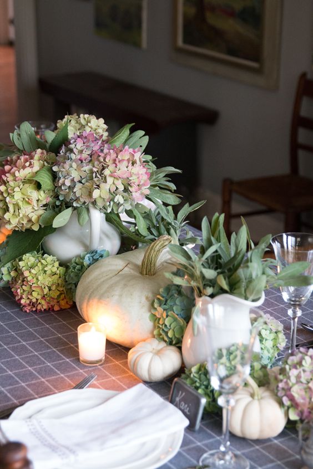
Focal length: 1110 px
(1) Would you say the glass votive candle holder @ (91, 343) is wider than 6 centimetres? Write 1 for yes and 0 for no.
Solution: 0
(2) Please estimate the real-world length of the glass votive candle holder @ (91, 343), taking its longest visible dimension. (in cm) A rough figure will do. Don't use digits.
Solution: seven centimetres
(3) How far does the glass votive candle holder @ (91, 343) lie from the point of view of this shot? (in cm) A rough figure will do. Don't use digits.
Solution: one hundred ninety-three centimetres
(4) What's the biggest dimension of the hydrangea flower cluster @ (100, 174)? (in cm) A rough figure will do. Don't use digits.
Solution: eighteen centimetres
